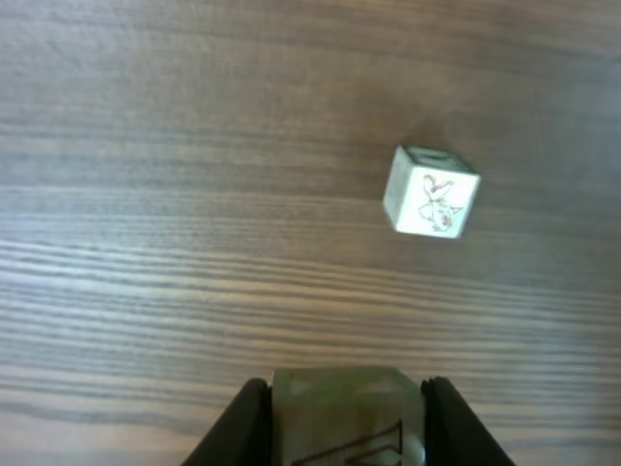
Q: depth from camera for pixel x=168, y=127
(Unit: centimetres) Use a full sentence.
A: From the viewpoint of this photo, pixel x=168, y=127 is 20.3 centimeters away.
Q: depth from camera for pixel x=233, y=250
(Unit: centimetres) Use a full sentence.
A: From the viewpoint of this photo, pixel x=233, y=250 is 23.2 centimeters away.
Q: depth from camera for pixel x=131, y=51
(Unit: centimetres) Use a full sentence.
A: From the viewpoint of this photo, pixel x=131, y=51 is 18.8 centimeters away.
Q: depth from camera for pixel x=103, y=43
(Unit: centimetres) Use a full sentence.
A: From the viewpoint of this photo, pixel x=103, y=43 is 18.7 centimeters away.
Q: depth from camera for pixel x=282, y=441
(Unit: centimetres) Use a full sentence.
A: From the viewpoint of this photo, pixel x=282, y=441 is 8.1 centimeters away.
Q: depth from camera for pixel x=606, y=14
(Unit: centimetres) Use a full sentence.
A: From the viewpoint of this photo, pixel x=606, y=14 is 18.9 centimeters away.
Q: Guess how far pixel x=404, y=225 is from the lens. (Unit: centimetres) Use a full sentence.
A: Pixel x=404, y=225 lies at roughly 20.0 centimeters from the camera.
